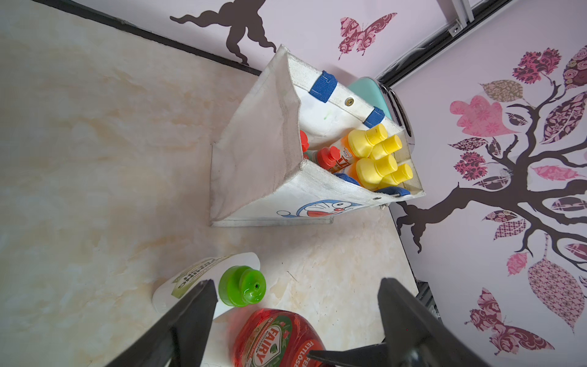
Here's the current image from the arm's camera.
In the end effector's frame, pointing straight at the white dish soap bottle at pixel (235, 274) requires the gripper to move down.
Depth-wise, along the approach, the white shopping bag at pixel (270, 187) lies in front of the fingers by 144 mm.
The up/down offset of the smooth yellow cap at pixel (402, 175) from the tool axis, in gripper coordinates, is 74 mm down.
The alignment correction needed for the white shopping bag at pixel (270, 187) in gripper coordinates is 29 mm left and 31 mm down.
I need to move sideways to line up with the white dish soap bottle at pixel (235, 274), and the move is 50 mm left.
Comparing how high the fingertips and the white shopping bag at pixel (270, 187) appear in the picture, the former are lower.
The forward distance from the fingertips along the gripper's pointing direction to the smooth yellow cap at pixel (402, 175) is 261 mm.
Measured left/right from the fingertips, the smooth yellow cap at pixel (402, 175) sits 189 mm right.
